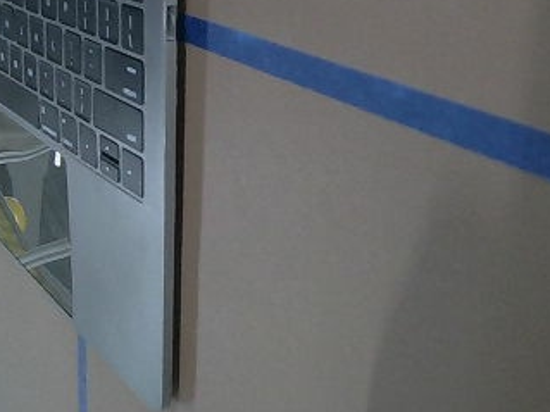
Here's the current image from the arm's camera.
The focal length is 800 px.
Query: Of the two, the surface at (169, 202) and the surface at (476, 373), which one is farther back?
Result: The surface at (169, 202).
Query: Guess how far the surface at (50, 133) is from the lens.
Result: 369 mm.
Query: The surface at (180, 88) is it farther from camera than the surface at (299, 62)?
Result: Yes.
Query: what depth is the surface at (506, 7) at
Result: 176 mm.
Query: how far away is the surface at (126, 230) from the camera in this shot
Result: 324 mm.
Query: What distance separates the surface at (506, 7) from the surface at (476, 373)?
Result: 88 mm.
